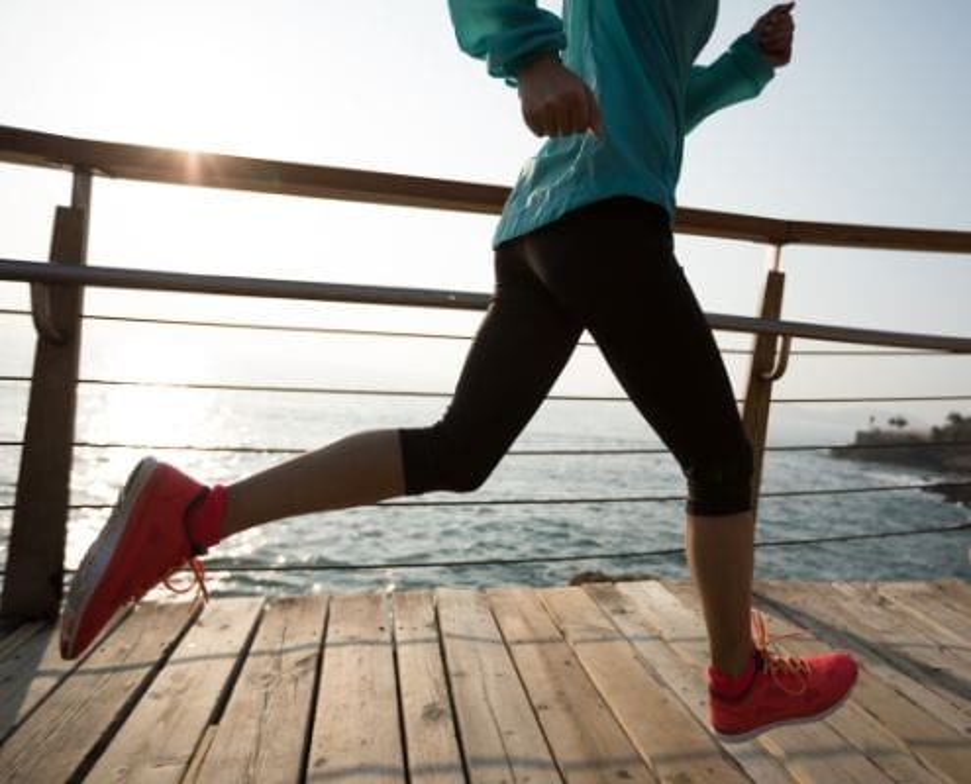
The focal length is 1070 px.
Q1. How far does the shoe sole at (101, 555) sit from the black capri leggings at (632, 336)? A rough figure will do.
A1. Roughly 0.8 m

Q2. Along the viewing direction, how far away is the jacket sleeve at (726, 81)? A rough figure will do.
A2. Roughly 1.8 m

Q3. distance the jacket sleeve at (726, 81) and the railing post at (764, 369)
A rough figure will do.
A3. Roughly 1.1 m

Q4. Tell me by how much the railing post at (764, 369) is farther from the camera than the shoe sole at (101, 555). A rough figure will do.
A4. Roughly 1.2 m

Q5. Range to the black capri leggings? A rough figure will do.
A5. Roughly 1.5 m

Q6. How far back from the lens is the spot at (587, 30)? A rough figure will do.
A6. Roughly 1.5 m

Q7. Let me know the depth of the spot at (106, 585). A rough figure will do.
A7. Roughly 1.5 m

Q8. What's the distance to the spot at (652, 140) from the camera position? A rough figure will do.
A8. Roughly 1.5 m

